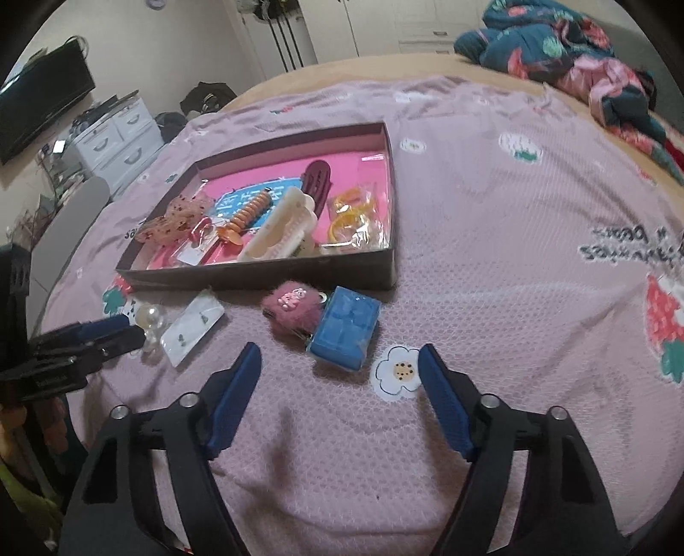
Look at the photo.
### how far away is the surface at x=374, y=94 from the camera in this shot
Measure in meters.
0.437 m

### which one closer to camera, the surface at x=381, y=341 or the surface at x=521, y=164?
the surface at x=381, y=341

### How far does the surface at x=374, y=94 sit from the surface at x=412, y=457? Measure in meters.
0.577 m

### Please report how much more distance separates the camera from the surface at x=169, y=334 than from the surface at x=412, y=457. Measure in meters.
0.074 m

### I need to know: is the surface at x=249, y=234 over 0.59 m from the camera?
nope

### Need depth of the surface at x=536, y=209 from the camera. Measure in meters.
0.187 m

